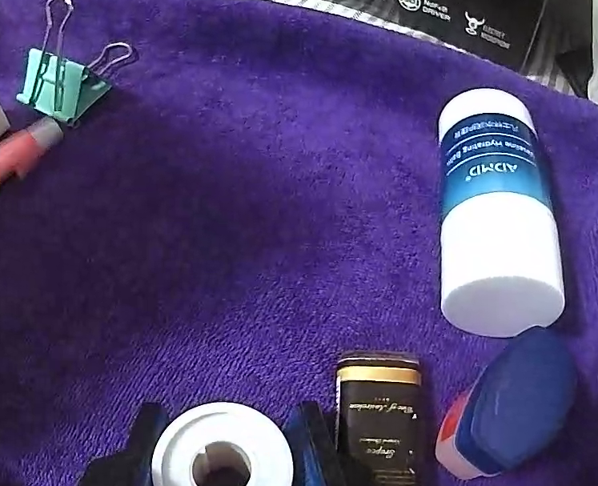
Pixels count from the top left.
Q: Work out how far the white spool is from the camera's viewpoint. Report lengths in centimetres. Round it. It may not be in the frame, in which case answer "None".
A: 10cm
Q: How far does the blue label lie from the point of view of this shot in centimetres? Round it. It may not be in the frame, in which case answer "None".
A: 13cm
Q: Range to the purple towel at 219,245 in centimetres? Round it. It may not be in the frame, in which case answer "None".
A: 15cm
